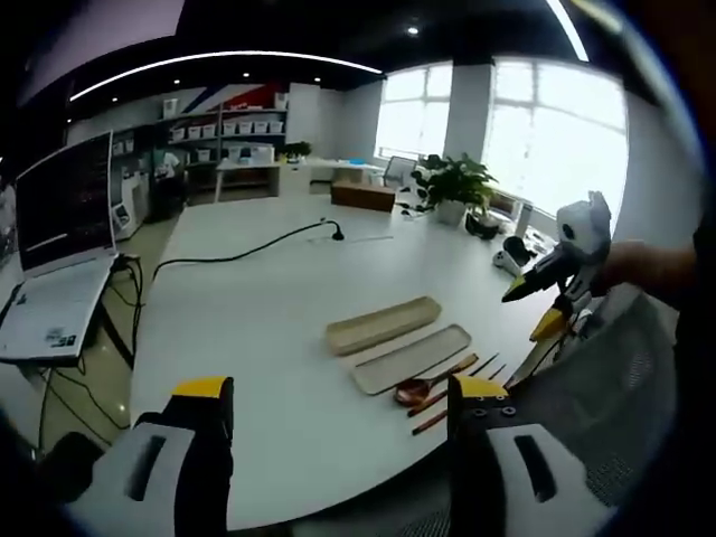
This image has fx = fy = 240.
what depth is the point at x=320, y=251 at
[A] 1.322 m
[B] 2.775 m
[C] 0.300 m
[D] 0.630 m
[D] 0.630 m
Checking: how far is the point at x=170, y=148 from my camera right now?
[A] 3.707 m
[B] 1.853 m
[A] 3.707 m
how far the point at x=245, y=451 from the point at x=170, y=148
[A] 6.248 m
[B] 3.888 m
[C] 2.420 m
[A] 6.248 m
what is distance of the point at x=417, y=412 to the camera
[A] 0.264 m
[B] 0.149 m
[A] 0.264 m
